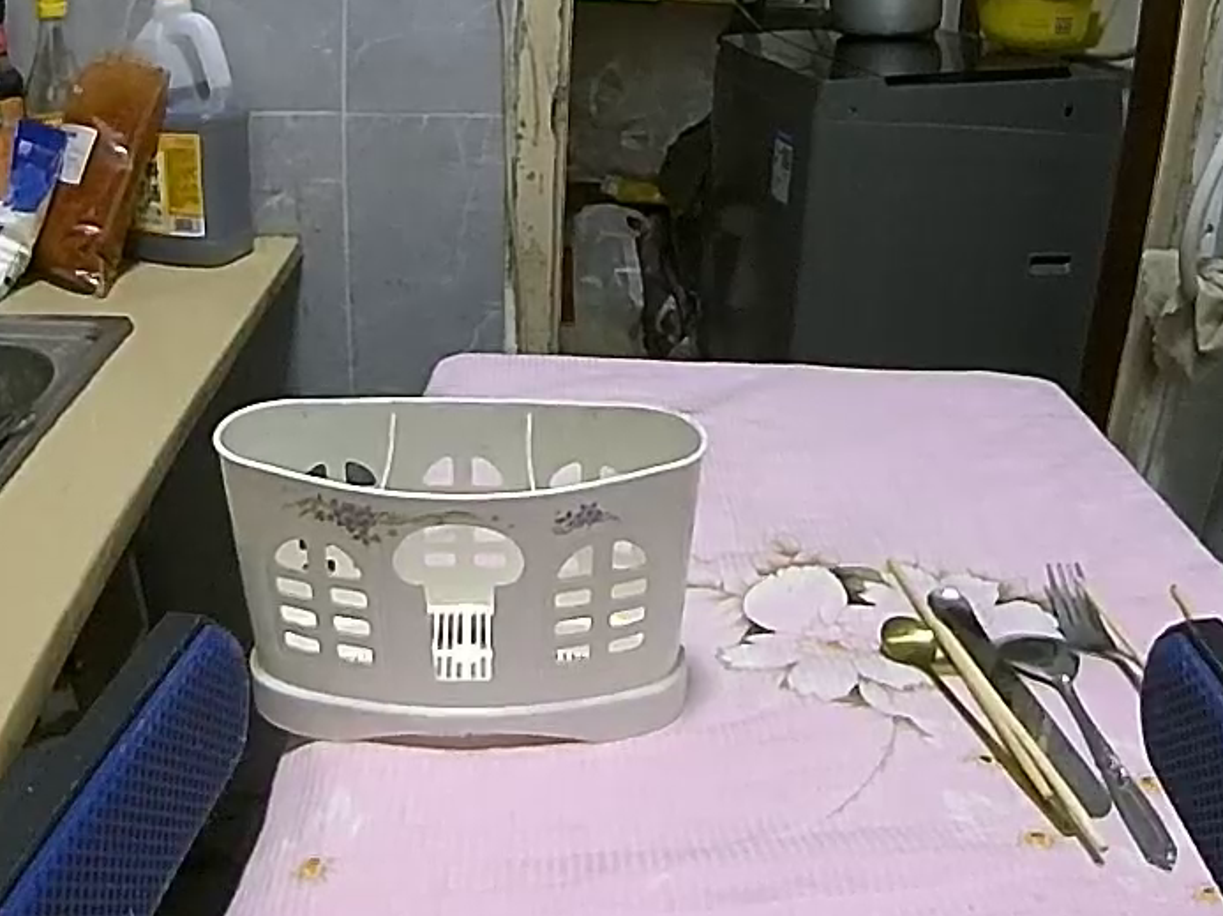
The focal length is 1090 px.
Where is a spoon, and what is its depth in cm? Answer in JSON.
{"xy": [1042, 659], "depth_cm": 47.8}
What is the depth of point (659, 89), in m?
2.235
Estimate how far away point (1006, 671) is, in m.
0.471
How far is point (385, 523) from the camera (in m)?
0.367
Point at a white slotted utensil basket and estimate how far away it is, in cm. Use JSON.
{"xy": [452, 570], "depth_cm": 37.8}
